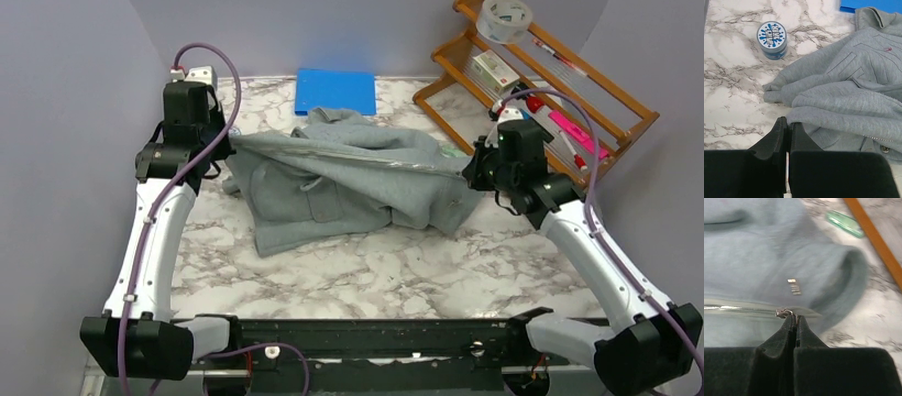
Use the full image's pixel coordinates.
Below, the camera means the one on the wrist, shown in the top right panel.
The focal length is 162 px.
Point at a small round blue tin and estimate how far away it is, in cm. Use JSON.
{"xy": [772, 40], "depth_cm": 34.2}
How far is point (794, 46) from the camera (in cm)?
41.6
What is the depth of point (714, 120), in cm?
39.5
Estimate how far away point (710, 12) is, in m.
0.41
